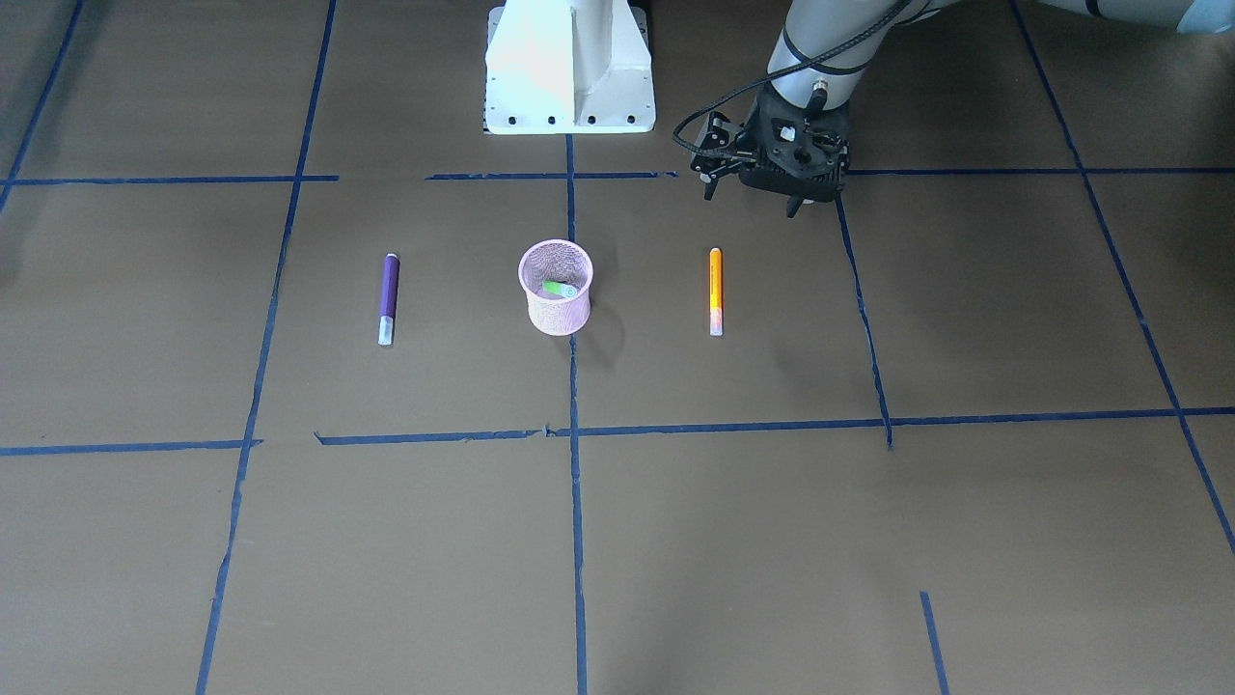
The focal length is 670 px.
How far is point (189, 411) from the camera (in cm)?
82.1
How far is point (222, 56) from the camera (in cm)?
106.2
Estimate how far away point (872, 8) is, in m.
0.466
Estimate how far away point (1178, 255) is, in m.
0.986
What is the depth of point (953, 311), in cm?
92.6
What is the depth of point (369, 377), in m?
0.852
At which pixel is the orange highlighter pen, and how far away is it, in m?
(716, 256), 0.941 m
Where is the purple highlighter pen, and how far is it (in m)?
(390, 279), 0.901 m
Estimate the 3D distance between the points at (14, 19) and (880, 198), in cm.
139.8
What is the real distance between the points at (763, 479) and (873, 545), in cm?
14.7
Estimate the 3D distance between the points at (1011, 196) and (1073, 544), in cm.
51.8
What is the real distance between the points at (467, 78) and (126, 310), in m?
0.588
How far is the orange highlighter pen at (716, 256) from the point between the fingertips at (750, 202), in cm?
22.1
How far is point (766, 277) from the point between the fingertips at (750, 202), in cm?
23.2
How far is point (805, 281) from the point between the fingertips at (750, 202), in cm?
25.7
